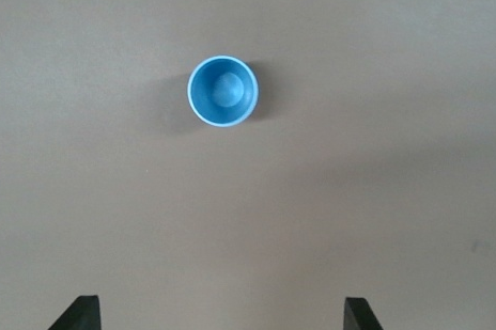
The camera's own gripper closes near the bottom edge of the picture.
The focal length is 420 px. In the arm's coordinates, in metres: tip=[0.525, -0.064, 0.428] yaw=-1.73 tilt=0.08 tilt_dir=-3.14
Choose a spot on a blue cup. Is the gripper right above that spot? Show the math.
Blue cup: at (221, 85)
Going straight down, the gripper lands at: (237, 161)
Error right in the image ~ -0.017 m
Error up in the image ~ 0.105 m
Image right, in the arm's axes = (cos(yaw), sin(yaw)) = (cos(-1.73), sin(-1.73)) = (-0.159, -0.987)
Image up, in the arm's axes = (-sin(yaw), cos(yaw)) = (0.987, -0.159)
Move = error right * image right + error up * image up = -0.017 * (-0.159, -0.987) + 0.105 * (0.987, -0.159) = (0.106, 0.000) m
Target = tip + move = (0.525, -0.064) + (0.106, 0.000) = (0.631, -0.064) m
Length of the move = sqrt(0.106**2 + 0.000**2) = 0.106 m
Lined up (within 0.02 m)? 0.106 >= 0.02, so no
